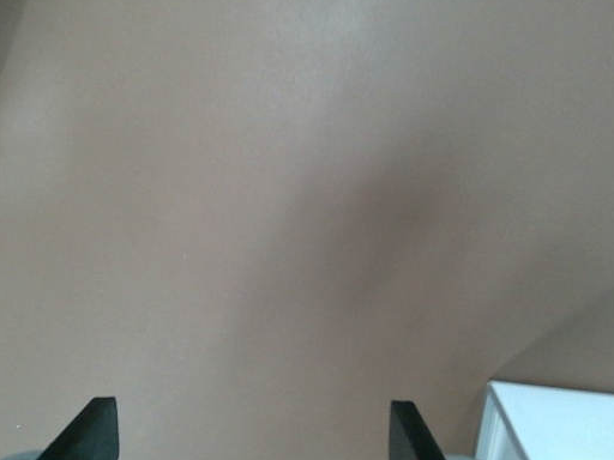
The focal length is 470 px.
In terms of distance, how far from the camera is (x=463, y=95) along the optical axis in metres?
0.400

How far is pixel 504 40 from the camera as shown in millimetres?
386

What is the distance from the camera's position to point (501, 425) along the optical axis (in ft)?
1.393

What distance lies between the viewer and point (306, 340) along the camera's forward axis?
1.562 ft

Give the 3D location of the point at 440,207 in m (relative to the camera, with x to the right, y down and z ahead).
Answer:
(0.121, -0.020, 0.428)

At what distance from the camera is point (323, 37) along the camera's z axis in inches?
15.62

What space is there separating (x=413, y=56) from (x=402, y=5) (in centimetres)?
4.1

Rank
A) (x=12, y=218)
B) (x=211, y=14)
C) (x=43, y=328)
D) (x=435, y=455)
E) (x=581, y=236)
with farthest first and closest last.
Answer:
1. (x=43, y=328)
2. (x=12, y=218)
3. (x=581, y=236)
4. (x=211, y=14)
5. (x=435, y=455)

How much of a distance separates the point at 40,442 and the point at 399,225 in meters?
0.503

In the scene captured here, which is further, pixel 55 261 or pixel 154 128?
pixel 55 261

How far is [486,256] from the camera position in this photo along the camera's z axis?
1.433 feet

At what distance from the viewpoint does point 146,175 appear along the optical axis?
0.442 metres

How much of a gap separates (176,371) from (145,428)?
0.298ft

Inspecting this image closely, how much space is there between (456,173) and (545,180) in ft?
0.251

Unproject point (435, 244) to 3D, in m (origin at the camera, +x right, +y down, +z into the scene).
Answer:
(0.120, 0.014, 0.438)

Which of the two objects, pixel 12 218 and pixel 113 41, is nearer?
pixel 113 41

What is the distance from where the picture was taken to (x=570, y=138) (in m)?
0.403

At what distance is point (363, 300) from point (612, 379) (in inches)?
10.06

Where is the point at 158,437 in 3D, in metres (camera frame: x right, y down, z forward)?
(-0.173, 0.244, 0.527)

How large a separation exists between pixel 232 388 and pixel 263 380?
0.037 metres

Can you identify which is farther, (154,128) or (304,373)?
(304,373)

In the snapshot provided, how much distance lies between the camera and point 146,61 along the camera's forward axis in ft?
1.357

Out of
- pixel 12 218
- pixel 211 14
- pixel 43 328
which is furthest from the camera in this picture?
pixel 43 328
